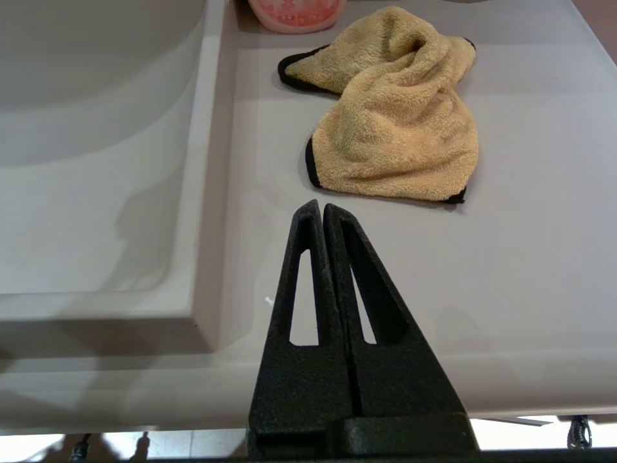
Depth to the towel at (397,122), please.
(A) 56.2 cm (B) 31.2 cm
(B)
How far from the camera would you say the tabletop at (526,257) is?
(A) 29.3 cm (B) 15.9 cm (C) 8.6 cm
(A)
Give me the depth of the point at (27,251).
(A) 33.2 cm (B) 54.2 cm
(A)
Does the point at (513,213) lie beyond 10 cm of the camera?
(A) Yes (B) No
(A)
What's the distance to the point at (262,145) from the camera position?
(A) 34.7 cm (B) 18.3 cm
(A)
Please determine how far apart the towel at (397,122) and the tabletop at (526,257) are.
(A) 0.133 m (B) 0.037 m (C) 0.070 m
(A)
